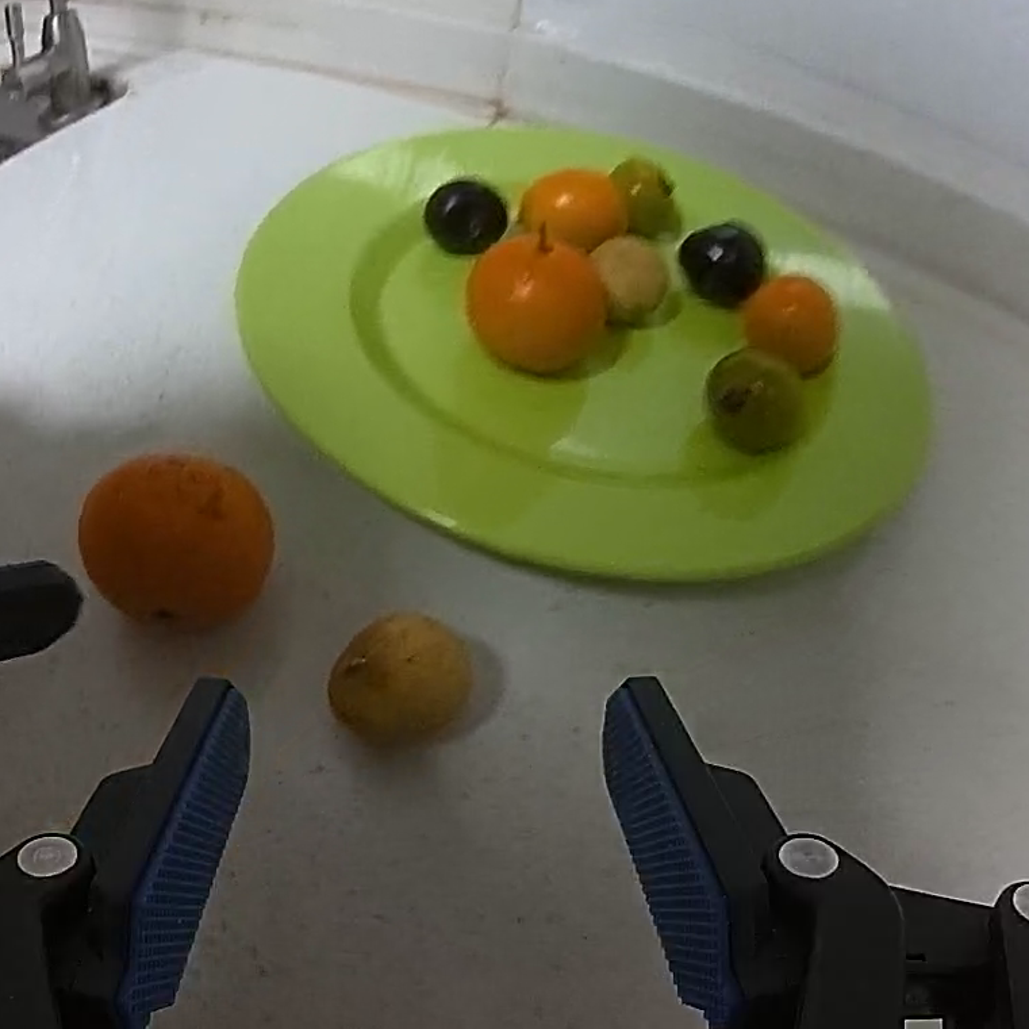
If the tan fruit at (x=402, y=676) and the orange at (x=176, y=538) traded places in a tray, with the orange at (x=176, y=538) moving to where the tan fruit at (x=402, y=676) is, which way in the image would the orange at (x=176, y=538) move, right or left? Return JSON. -> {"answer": "right"}
To have a horizontal scan of the image reach the orange at (x=176, y=538) only after the tan fruit at (x=402, y=676), should it begin at the right or left edge? Return JSON. -> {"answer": "right"}
